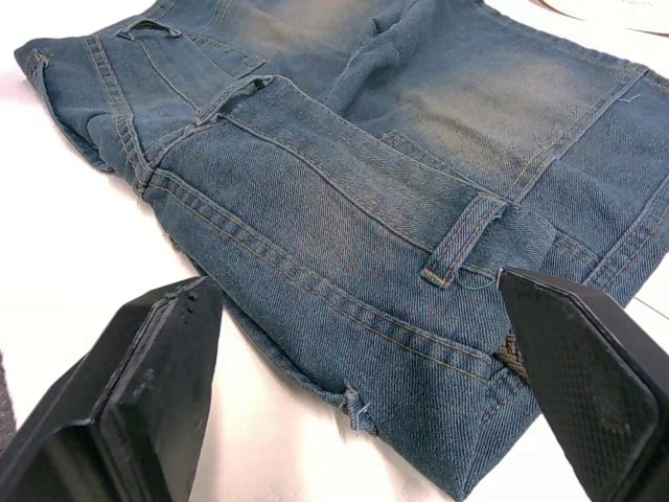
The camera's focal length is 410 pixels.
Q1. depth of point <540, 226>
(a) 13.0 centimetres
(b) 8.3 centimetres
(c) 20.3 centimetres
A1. (c)

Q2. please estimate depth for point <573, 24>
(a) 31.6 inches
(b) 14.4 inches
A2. (b)

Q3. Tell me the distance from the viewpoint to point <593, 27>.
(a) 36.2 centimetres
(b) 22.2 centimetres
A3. (a)

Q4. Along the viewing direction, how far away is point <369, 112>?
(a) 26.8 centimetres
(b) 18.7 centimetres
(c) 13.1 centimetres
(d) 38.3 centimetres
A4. (a)

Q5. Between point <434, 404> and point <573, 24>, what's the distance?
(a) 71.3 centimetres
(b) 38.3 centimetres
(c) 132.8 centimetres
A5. (b)

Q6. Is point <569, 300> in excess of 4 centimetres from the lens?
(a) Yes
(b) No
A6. (a)

